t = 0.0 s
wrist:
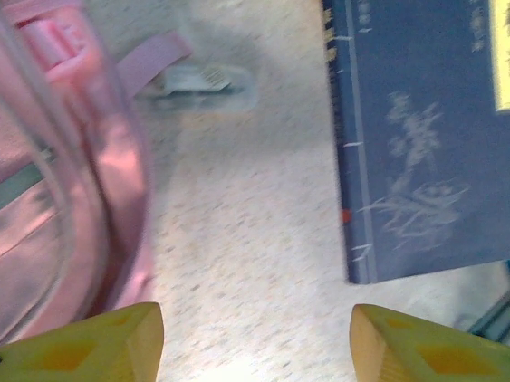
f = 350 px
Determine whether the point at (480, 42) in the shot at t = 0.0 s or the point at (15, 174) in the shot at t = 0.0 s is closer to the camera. The point at (15, 174) in the shot at t = 0.0 s.
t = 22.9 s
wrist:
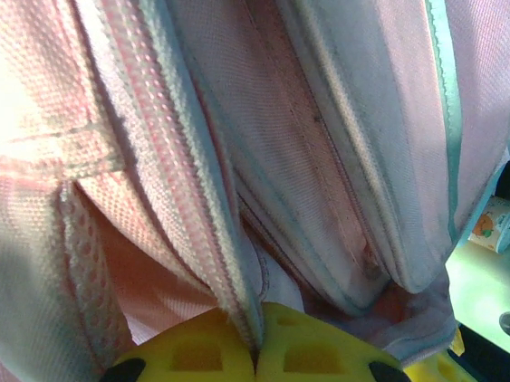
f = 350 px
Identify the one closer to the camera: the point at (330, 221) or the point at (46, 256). The point at (46, 256).
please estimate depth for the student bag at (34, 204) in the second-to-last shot About 155 millimeters.
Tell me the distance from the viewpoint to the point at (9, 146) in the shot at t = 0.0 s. About 157 millimeters.
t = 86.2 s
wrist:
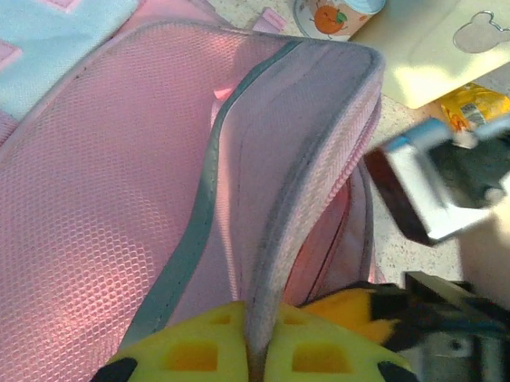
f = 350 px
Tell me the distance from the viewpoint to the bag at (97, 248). About 143 millimeters.
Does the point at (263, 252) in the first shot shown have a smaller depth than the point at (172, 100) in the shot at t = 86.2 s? No.
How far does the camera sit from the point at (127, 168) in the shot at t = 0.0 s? About 204 millimeters.
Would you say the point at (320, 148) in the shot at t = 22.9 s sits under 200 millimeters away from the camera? Yes.
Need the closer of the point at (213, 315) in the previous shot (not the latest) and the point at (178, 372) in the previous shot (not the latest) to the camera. The point at (178, 372) in the previous shot (not the latest).
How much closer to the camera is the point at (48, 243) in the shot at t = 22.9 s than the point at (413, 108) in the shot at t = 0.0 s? 109 millimeters.
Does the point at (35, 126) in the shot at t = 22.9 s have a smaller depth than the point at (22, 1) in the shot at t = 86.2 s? Yes.
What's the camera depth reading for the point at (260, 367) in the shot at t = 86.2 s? About 69 millimeters.
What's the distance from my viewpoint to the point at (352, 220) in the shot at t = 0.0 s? About 172 millimeters.
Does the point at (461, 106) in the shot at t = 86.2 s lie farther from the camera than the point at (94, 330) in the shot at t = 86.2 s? Yes.
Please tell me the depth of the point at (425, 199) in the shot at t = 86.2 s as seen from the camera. About 122 millimeters.
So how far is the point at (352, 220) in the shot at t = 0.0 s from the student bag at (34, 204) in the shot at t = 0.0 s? About 147 millimeters.
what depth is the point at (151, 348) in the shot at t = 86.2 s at About 67 millimeters.
